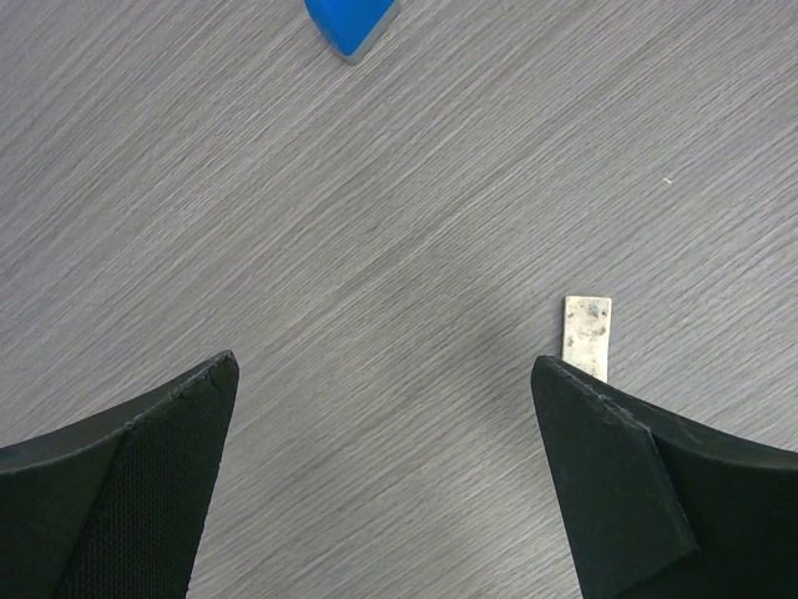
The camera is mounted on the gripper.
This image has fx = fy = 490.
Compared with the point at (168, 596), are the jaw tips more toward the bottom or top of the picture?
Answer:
Top
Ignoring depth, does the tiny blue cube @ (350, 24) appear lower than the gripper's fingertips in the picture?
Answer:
No
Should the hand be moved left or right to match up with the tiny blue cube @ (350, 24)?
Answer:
Left
